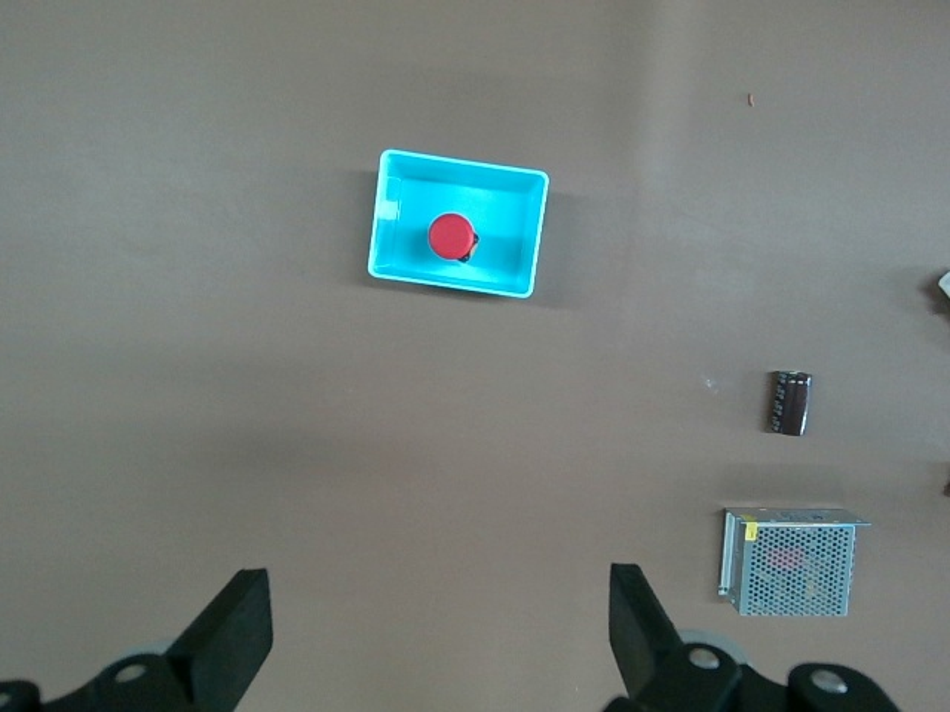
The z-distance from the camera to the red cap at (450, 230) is 48.8cm.
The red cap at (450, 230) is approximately 3.8cm in width.
